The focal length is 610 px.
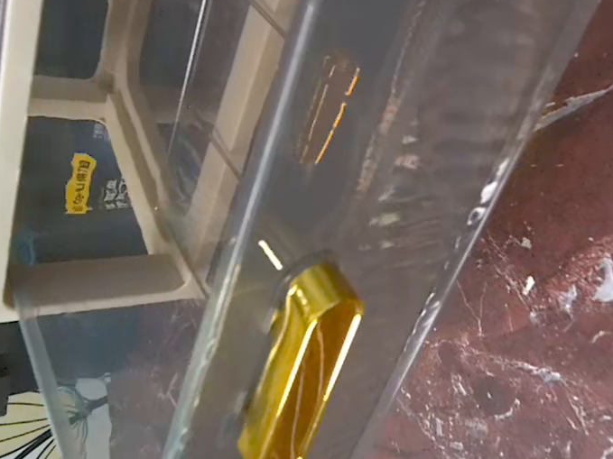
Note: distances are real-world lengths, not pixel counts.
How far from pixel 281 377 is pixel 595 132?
0.140m

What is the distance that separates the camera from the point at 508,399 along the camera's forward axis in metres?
0.236

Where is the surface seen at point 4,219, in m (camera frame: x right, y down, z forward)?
(-0.095, -0.004, 0.220)

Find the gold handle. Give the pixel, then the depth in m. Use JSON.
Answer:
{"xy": [299, 375], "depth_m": 0.121}

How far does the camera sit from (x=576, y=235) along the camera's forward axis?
0.205 m

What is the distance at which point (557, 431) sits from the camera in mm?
217

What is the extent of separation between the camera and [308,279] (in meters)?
0.116

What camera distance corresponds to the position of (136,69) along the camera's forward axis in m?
0.348

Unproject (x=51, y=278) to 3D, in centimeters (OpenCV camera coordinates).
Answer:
(-9.3, 1.6, 25.3)

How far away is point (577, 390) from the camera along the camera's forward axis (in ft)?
0.684

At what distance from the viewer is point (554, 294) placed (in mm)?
215

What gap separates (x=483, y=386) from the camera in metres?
0.248
